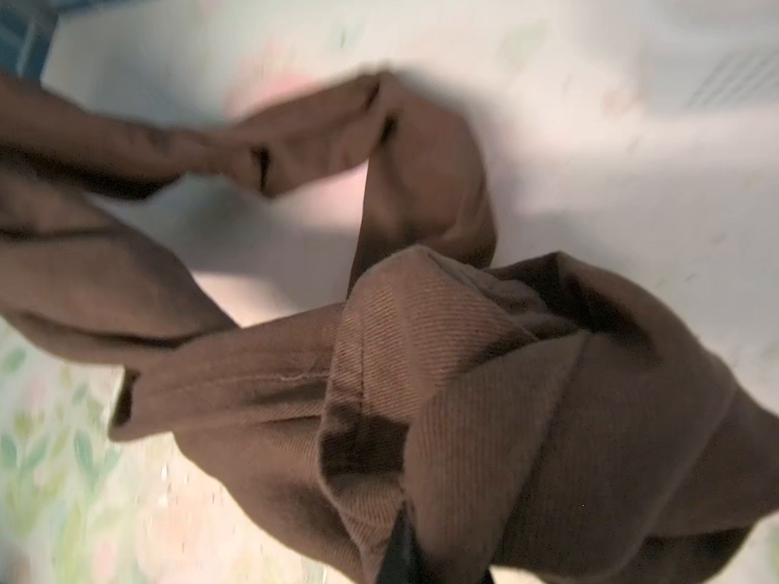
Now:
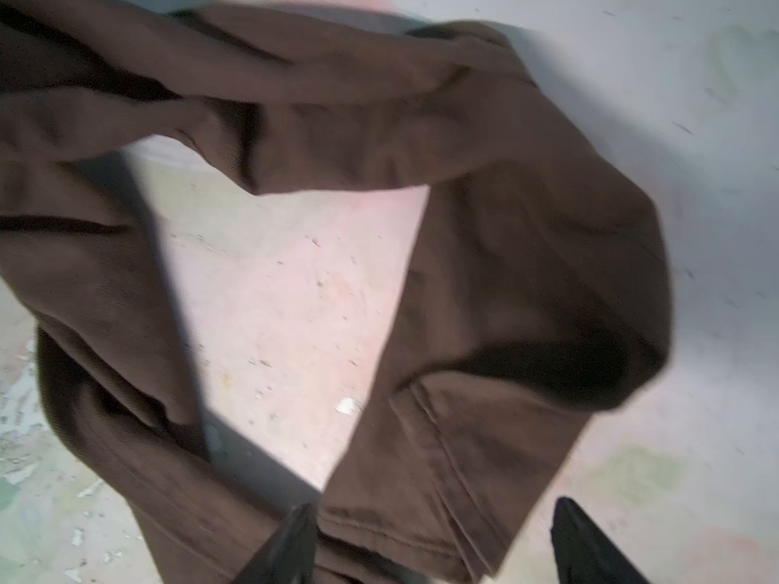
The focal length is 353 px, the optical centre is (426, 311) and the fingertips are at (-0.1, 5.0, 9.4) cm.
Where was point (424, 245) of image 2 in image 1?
[369, 196]
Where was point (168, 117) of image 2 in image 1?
[215, 162]
